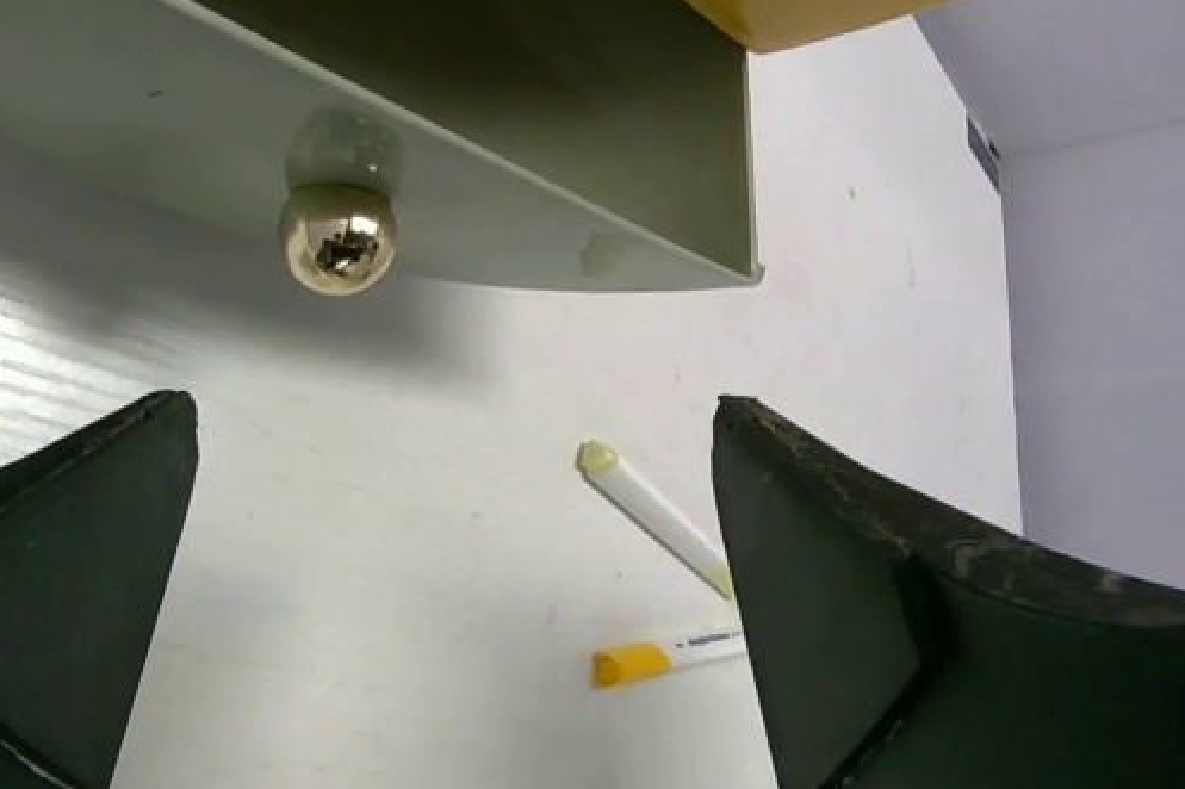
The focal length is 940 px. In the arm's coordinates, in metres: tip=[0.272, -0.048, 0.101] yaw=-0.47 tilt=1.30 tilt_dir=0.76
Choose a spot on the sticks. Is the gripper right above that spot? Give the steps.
Sticks: pixel (656, 516)
Spot straight below the gripper: (139, 451)
Gap right in the image ~ 0.215 m
Gap up in the image ~ -0.008 m
Image right, in the arm's axes = (cos(yaw), sin(yaw)) = (cos(-0.47), sin(-0.47)) = (0.892, -0.453)
Image up, in the arm's axes = (-sin(yaw), cos(yaw)) = (0.453, 0.892)
Move = gap right * image right + gap up * image up = 0.215 * (0.892, -0.453) + (-0.008) * (0.453, 0.892) = (0.188, -0.105) m
New position = tip + move = (0.272, -0.048) + (0.188, -0.105) = (0.460, -0.153) m
Length of the move = sqrt(0.188**2 + (-0.105)**2) = 0.215 m
Lined up (within 0.02 m)? 0.215 >= 0.02, so no
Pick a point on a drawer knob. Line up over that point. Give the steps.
Drawer knob: pixel (337, 237)
Spot straight below the gripper: (139, 451)
Gap right in the image ~ 0.000 m
Gap up in the image ~ 0.036 m
Image right, in the arm's axes = (cos(yaw), sin(yaw)) = (cos(-0.47), sin(-0.47)) = (0.892, -0.453)
Image up, in the arm's axes = (-sin(yaw), cos(yaw)) = (0.453, 0.892)
Move = gap right * image right + gap up * image up = 0.000 * (0.892, -0.453) + 0.036 * (0.453, 0.892) = (0.016, 0.032) m
New position = tip + move = (0.272, -0.048) + (0.016, 0.032) = (0.288, -0.016) m
Length of the move = sqrt(0.016**2 + 0.032**2) = 0.036 m
Lined up before moving (within 0.02 m)? 0.036 >= 0.02, so no
